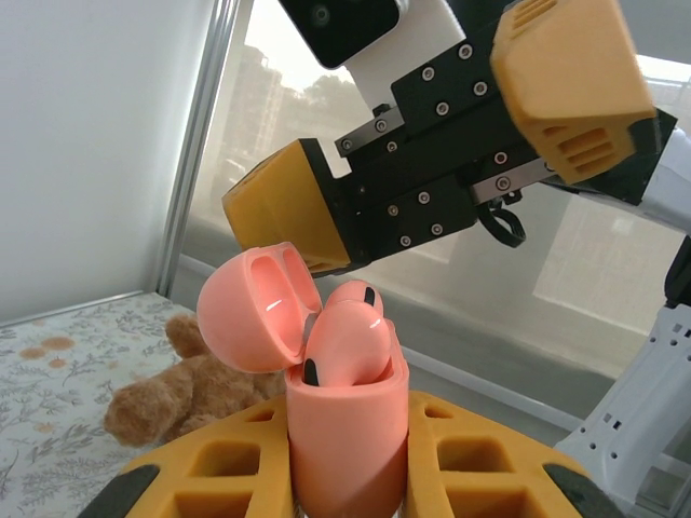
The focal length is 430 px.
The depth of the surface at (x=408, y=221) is 189 mm.
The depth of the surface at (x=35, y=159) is 628 mm.
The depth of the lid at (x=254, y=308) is 68 mm.
